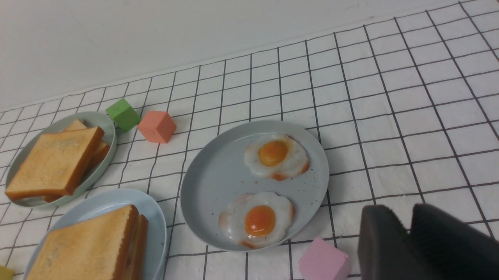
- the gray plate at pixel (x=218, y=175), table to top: 15 mm
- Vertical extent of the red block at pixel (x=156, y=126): 35 mm
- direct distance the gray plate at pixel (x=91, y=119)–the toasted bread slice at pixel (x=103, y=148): 99 mm
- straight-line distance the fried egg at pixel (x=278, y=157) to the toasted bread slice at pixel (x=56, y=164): 331 mm
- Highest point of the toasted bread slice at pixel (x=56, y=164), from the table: 37 mm
